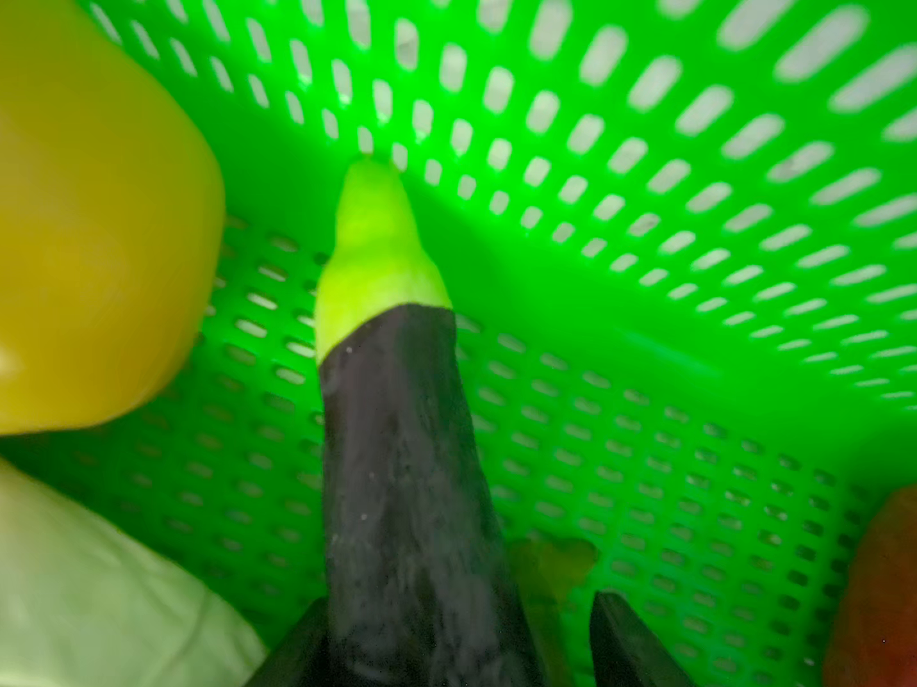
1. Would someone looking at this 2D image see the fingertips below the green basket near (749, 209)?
Yes.
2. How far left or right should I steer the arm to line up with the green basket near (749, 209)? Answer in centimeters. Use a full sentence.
For the fingers to line up with the green basket near (749, 209), the hand should shift 4.6 cm right.
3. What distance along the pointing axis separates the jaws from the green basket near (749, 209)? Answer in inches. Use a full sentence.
To be level with the green basket near (749, 209), the gripper must still advance 0.4 in.
